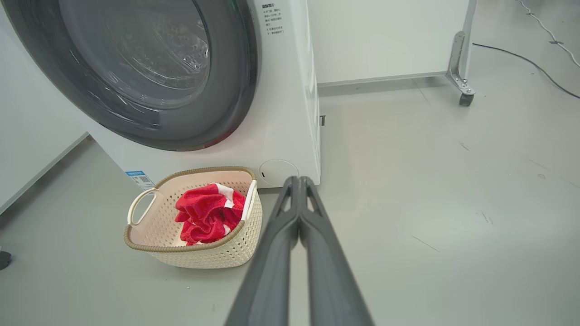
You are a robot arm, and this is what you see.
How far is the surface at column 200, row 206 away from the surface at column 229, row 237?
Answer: 11.5 cm
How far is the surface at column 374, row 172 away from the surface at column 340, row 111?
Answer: 38.0 cm
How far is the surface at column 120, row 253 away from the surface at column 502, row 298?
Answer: 87.8 cm
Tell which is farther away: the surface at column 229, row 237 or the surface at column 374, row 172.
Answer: The surface at column 374, row 172
